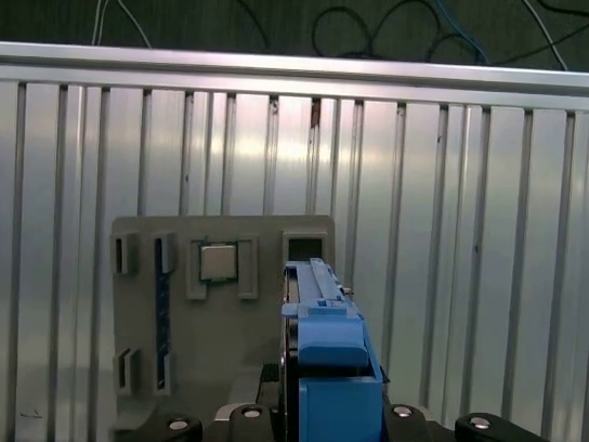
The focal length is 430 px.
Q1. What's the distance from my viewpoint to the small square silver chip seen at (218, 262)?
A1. 39.1 centimeters

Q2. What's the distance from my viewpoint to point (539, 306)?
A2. 40.9 centimeters

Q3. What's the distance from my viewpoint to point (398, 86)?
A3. 40.3 centimeters

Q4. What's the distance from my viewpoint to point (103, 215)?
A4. 41.0 centimeters

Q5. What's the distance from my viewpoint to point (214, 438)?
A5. 11.0 centimeters

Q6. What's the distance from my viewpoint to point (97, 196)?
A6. 40.9 centimeters

